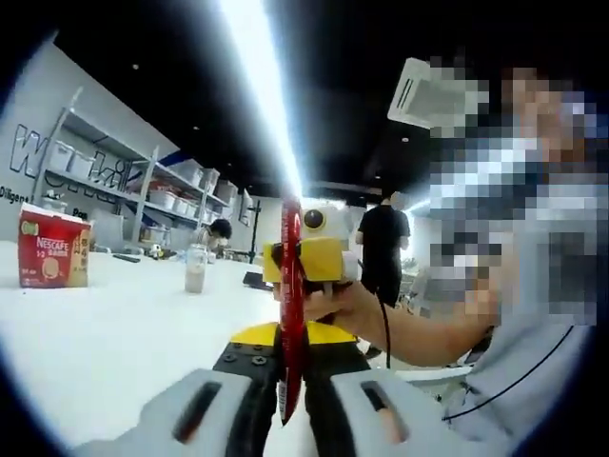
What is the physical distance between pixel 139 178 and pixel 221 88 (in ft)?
5.972

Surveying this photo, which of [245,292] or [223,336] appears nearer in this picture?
[223,336]

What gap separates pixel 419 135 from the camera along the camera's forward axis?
7.303 feet

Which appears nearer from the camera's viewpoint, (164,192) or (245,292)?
(245,292)

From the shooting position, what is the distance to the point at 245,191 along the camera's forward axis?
2.127 m

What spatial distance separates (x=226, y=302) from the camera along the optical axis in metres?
0.592

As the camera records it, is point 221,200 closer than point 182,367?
No

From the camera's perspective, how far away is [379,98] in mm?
1792

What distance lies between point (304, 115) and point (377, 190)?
311.5 cm

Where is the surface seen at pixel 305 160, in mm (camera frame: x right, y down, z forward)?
(177, -1376, 3770)

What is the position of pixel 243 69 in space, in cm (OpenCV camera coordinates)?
(-58.0, -174.2, 158.1)

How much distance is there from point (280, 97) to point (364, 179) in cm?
275.0

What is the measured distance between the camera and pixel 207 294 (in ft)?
2.058

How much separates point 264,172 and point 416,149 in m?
3.306

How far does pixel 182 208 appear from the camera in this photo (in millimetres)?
2914

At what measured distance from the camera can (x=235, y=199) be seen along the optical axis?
5217 millimetres

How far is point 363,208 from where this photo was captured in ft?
17.200
